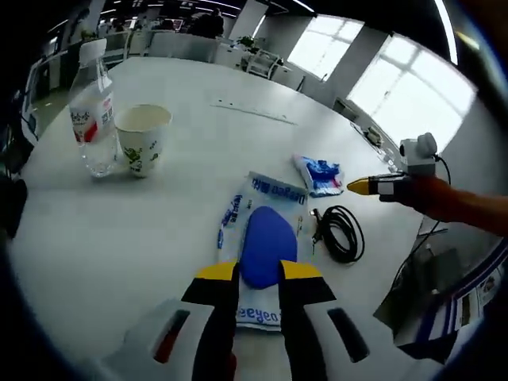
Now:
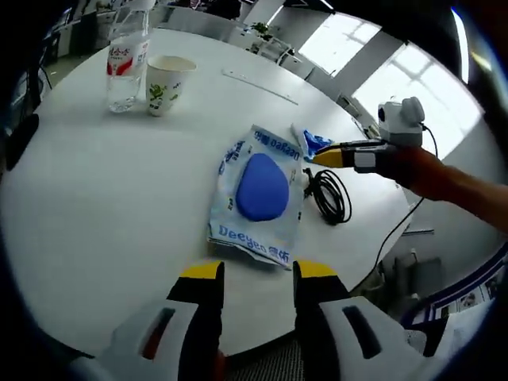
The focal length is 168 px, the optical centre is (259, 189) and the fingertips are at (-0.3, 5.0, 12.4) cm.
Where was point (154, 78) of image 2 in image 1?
[126, 142]
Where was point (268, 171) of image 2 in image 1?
[272, 226]
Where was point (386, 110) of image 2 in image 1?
[405, 147]
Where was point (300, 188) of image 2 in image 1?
[308, 236]
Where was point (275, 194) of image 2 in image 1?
[282, 252]
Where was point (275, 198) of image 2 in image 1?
[283, 257]
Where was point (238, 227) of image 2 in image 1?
[246, 300]
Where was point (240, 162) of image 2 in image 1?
[241, 222]
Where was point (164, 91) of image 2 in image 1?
[141, 154]
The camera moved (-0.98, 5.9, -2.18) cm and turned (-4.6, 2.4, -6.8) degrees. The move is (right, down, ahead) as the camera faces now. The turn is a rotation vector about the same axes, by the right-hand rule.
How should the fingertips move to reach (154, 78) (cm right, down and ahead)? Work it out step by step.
Same point in image 1: (126, 142)
Lens distortion: too large to triangulate
Depth ≈ 14.6 cm
Right of the camera ≈ -13.2 cm
Down from the camera ≈ -13.9 cm
Offset = (right, down, depth) − fingertips = (-13.2, -13.9, 14.6) − (-0.3, 5.0, 12.4) = (-12.9, -18.9, 2.2) cm
Would the fingertips close on that exact spot? no
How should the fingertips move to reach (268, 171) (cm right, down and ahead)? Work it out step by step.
Same point in image 1: (272, 226)
Lens distortion: small
With the camera's turn undone = (272, 226) rotated by (4.6, -2.4, 6.8) degrees = (261, 213)
Disparity in y = 213 − 171 = 42 px
Pixels from centre = 213 − 189 = 24 px
Depth = (focal length × move down − pixels from centre × move ahead) / disparity = (168 × 5.9 − 24 × (-2.18)) / 42 = (991.2 − (-52.32)) / 42 = 1043.52 / 42 = 24.8 cm
Right of the camera = (x − centre x) × depth / focal length = (268 − 259) × 24.8 / 168 = 1.3 cm
Down from the camera = (y − centre y) × depth / focal length = (171 − 189) × 24.8 / 168 = -2.7 cm
Offset = (right, down, depth) − fingertips = (1.3, -2.7, 24.8) − (-0.3, 5.0, 12.4) = (1.6, -7.7, 12.4) cm
Would the fingertips close on that exact spot? no
